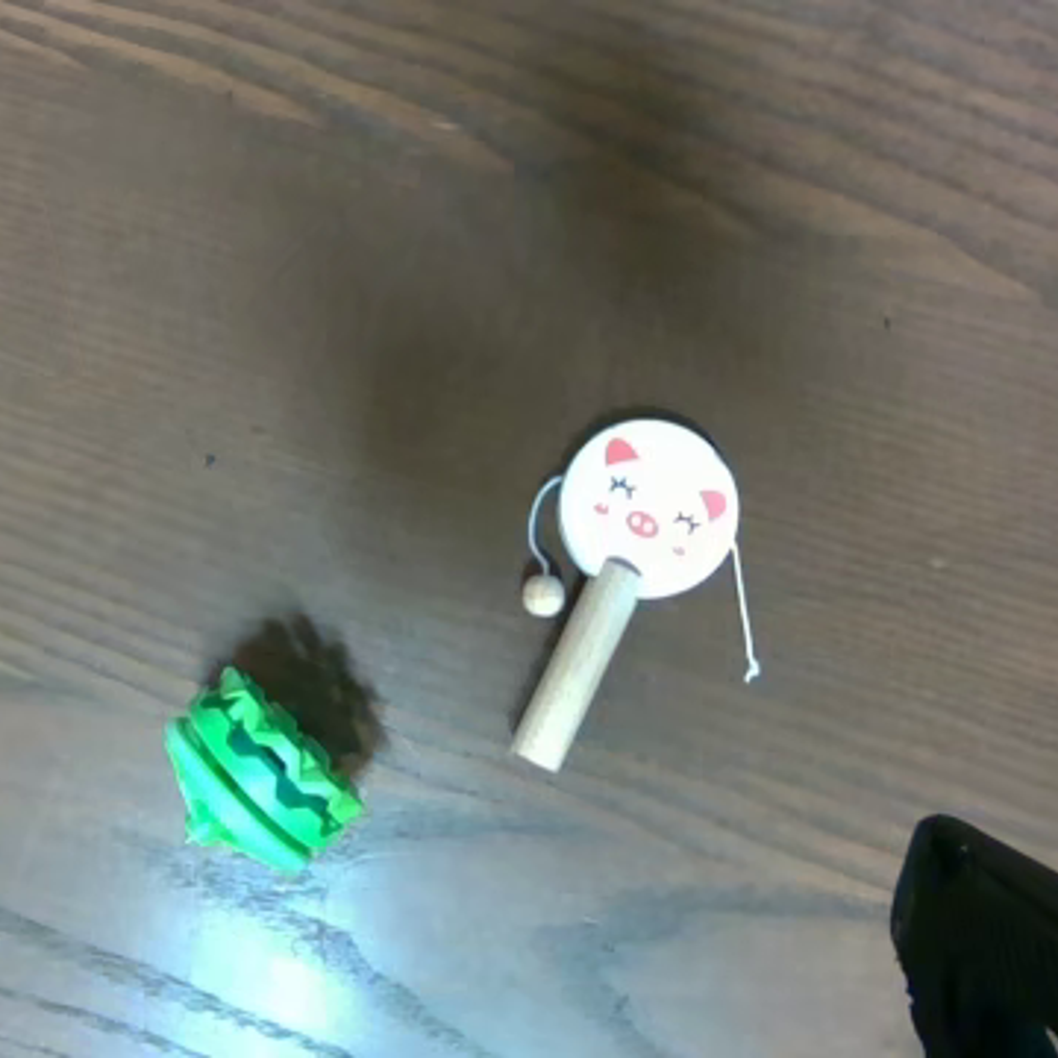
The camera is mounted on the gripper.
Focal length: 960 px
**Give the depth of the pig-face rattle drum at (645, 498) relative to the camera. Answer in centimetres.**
26.8 cm

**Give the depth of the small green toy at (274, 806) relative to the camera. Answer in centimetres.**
22.6 cm

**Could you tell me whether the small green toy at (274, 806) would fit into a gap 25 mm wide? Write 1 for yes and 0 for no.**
0

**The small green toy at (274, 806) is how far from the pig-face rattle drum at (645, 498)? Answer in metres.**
0.129 m

